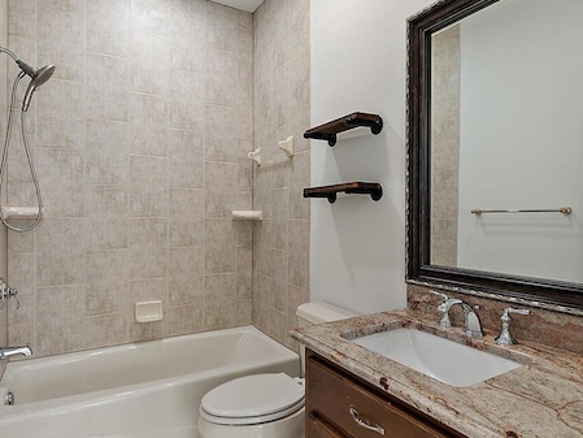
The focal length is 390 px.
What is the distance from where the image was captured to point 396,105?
64.9 inches

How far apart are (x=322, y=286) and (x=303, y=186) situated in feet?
1.99

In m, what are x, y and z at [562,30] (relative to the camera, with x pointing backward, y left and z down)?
(-1.11, -0.79, -0.55)

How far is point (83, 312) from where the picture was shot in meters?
2.45

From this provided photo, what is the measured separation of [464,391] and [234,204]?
7.51 feet

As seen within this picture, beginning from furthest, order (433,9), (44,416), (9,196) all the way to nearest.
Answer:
(9,196)
(44,416)
(433,9)

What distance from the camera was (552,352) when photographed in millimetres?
1020

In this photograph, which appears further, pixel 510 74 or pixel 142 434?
pixel 142 434

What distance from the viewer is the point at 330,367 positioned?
1.16 meters

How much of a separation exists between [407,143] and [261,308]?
1.74m

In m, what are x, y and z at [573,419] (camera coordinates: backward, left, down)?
(-0.69, -0.52, 0.37)

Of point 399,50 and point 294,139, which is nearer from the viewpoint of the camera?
point 399,50

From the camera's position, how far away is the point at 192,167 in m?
2.76

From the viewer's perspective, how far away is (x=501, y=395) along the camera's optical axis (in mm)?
797

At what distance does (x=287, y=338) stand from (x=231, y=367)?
1.42ft

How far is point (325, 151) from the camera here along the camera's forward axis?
2.10 m

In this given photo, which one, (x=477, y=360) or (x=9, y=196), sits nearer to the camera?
(x=477, y=360)

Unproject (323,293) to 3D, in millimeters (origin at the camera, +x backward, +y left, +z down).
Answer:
(-2124, -181, 407)

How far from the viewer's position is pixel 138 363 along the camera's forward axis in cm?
253

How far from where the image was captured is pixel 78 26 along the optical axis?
2427 mm

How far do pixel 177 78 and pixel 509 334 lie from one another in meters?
2.49

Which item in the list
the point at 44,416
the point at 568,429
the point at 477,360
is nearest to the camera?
the point at 568,429

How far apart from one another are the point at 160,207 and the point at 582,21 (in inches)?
93.3
